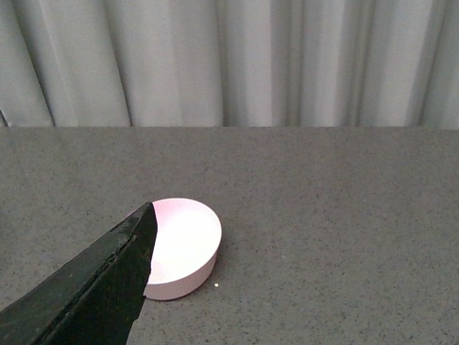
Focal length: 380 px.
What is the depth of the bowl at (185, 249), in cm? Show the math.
Actual size ≈ 11.7 cm
Edges: (179, 297), (189, 198)
Apparent size = √((189 - 179)² + (297 - 198)²) = 100 px
Distance from the camera = focal length × actual size / apparent size = 380 × 11.7 / 100 = 44.5 cm
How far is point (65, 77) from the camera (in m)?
0.636
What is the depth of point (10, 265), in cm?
43.4
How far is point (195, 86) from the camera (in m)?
0.675
